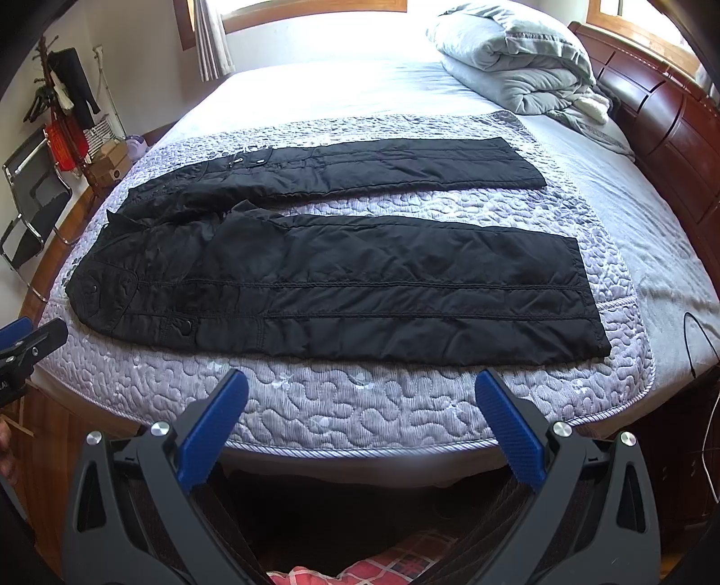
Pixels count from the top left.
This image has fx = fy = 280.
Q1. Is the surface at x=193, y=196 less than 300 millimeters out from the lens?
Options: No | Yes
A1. No

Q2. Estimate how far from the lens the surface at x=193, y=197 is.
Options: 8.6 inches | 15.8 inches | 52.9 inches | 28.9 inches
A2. 15.8 inches

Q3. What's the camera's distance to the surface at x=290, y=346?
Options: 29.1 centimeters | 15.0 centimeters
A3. 29.1 centimeters

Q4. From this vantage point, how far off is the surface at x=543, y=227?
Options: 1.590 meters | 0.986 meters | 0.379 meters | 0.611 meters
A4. 0.379 meters

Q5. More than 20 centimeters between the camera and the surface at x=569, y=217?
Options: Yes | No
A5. Yes

